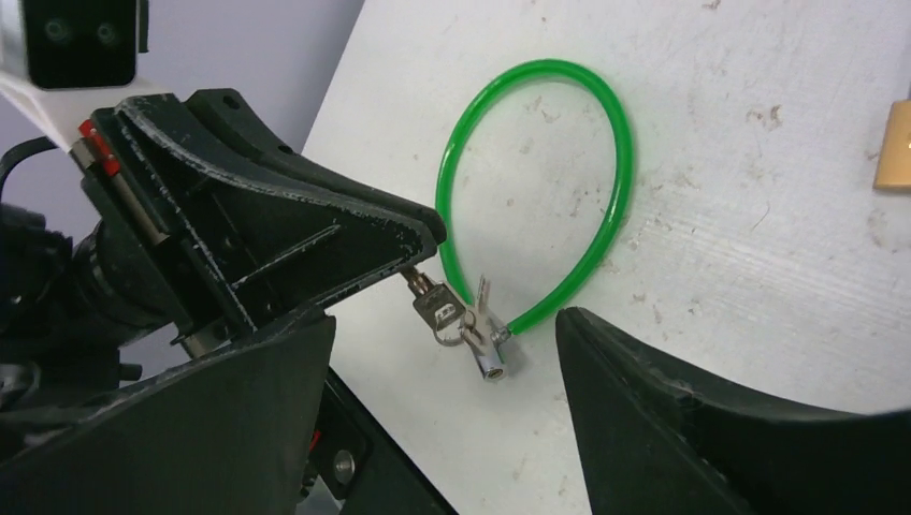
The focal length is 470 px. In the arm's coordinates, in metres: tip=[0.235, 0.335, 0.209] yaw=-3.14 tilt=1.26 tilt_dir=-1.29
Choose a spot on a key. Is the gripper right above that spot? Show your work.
Key: at (427, 299)
Where the gripper would land: (650, 352)
Gap right in the picture ~ -0.024 m
Gap up in the picture ~ 0.010 m
Picture right, in the arm's axes = (cos(yaw), sin(yaw)) = (cos(-3.14), sin(-3.14)) = (-1.000, -0.002)
Picture up, in the arm's axes = (-sin(yaw), cos(yaw)) = (0.002, -1.000)
Move = gap right * picture right + gap up * picture up = -0.024 * (-1.000, -0.002) + 0.010 * (0.002, -1.000) = (0.024, -0.010) m
Target = tip + move = (0.235, 0.335) + (0.024, -0.010) = (0.259, 0.325) m
Distance to move = sqrt(0.024**2 + (-0.010)**2) = 0.026 m
Lined up (within 0.02 m)? 0.026 >= 0.02, so no
